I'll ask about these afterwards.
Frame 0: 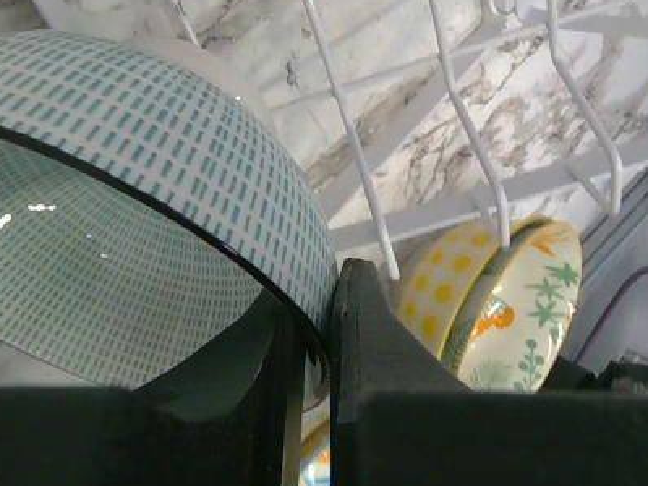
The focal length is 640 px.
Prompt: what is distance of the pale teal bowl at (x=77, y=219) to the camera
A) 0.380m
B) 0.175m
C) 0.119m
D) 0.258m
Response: B

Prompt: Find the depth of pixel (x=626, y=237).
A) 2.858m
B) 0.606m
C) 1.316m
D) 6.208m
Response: B

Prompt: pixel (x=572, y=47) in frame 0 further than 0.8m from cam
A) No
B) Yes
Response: A

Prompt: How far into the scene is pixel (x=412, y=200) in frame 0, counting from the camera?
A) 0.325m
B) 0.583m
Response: A

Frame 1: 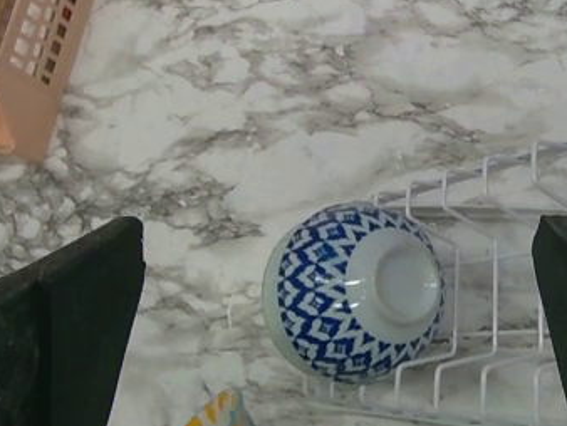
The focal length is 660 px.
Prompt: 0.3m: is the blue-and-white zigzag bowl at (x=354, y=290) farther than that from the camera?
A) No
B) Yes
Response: B

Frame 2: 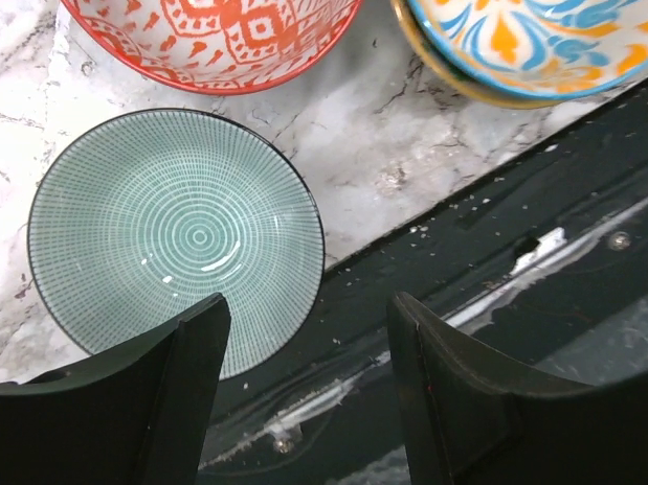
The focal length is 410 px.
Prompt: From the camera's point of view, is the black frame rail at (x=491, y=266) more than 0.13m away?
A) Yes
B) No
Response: A

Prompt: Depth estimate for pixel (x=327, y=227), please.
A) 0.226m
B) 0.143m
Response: A

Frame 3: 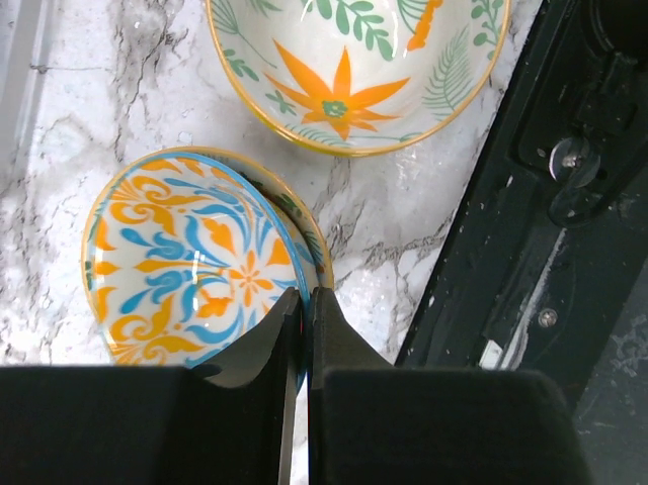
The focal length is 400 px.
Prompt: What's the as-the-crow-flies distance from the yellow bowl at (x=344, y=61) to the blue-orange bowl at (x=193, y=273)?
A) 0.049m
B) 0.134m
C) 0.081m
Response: B

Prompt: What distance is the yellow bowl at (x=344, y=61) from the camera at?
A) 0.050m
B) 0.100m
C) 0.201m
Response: C

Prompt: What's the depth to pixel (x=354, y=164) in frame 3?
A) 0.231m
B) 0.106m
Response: A

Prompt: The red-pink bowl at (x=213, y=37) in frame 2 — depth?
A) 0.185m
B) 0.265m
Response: A

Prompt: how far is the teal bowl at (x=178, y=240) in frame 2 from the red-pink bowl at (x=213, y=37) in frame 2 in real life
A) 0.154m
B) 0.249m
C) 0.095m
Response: C

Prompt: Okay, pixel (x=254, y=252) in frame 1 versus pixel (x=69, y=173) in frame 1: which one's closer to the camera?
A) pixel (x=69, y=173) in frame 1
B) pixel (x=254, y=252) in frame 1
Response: B

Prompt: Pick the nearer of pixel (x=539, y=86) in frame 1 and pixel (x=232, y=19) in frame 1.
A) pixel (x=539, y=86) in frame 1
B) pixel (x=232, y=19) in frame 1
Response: A

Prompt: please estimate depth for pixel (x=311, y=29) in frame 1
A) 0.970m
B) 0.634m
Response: B

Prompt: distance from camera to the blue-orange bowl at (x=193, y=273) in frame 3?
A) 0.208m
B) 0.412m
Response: A

